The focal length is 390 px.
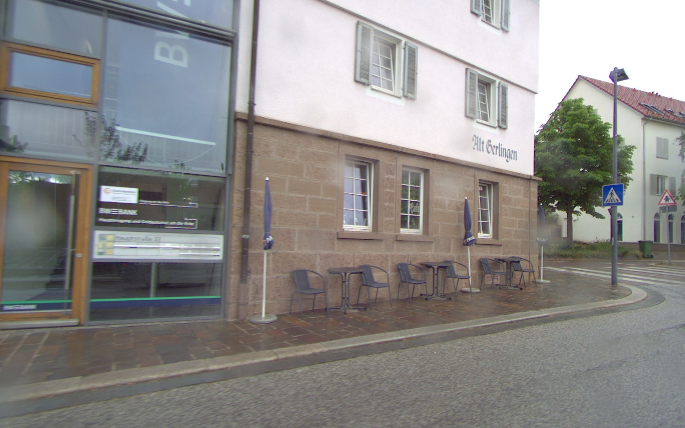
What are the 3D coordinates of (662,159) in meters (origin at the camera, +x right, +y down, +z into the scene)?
(27.06, -4.38, 32.18)

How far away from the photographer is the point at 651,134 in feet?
104

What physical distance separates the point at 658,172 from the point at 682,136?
5778 millimetres

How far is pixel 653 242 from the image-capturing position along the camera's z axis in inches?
1233

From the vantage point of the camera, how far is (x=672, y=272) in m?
13.4

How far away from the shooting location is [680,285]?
10362 millimetres

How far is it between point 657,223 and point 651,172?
4.10m

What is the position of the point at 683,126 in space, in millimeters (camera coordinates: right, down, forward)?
(29924, -7353, 33404)

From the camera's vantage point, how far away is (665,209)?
1261 inches

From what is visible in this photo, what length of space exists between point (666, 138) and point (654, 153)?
1859 millimetres

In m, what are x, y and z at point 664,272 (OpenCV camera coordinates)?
(11.48, 2.00, 13.47)

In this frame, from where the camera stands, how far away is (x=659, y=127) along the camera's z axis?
3220 cm

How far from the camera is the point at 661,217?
104ft

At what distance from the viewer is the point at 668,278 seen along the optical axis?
1190cm

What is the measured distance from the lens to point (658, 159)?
3199 centimetres
